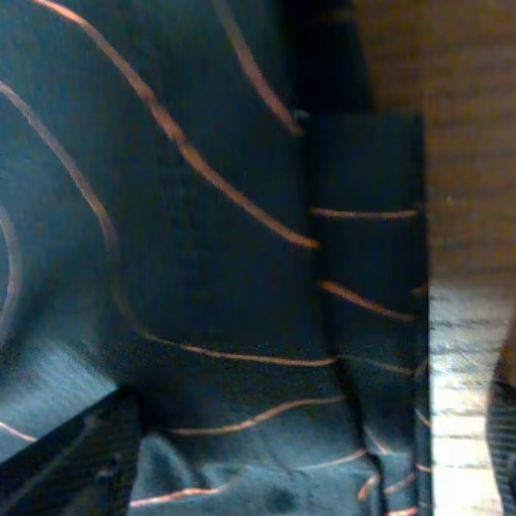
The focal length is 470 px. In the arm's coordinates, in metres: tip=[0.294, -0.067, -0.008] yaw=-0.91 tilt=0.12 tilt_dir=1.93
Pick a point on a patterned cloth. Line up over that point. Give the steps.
Patterned cloth: pixel (140, 184)
Where the gripper would land: (309, 426)
Error right in the picture ≈ -0.030 m
Error up in the picture ≈ 0.050 m
Picture right, in the arm's axes = (cos(yaw), sin(yaw)) = (cos(-0.91), sin(-0.91)) = (0.614, -0.790)
Picture up, in the arm's axes = (-sin(yaw), cos(yaw)) = (0.790, 0.614)
Move = error right × picture right + error up × picture up = -0.030 × (0.614, -0.790) + 0.050 × (0.790, 0.614) = (0.021, 0.054) m
Target = tip + move = (0.294, -0.067) + (0.021, 0.054) = (0.315, -0.013) m
Length of the move = √(0.021² + 0.054²) = 0.058 m
Lined up before the move (within 0.02 m)? 0.058 ≥ 0.02, so no
